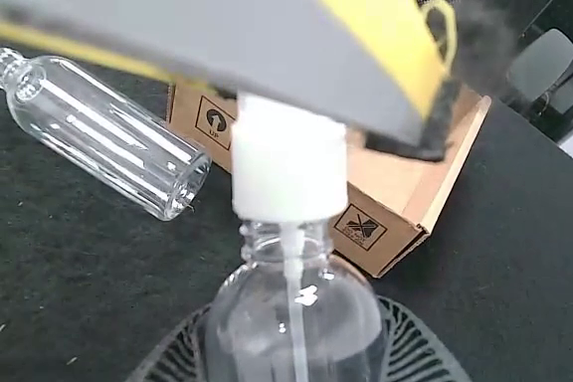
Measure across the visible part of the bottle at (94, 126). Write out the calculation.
Physical size ~ 3.9 cm
Edges: (72, 161), (117, 93)
Size in pixels = sqrt((117 - 72)**2 + (161 - 93)**2) = 82 px
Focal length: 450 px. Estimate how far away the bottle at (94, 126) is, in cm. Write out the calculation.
Distance from the camera = focal length * physical size / size in pixels = 450 * 3.9 / 82 = 21.4 cm
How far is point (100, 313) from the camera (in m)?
0.195
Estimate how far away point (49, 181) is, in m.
0.218
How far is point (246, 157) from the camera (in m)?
0.088
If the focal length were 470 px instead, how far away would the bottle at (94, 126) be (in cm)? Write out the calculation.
Distance from the camera = focal length * physical size / size in pixels = 470 * 3.9 / 82 = 22.4 cm
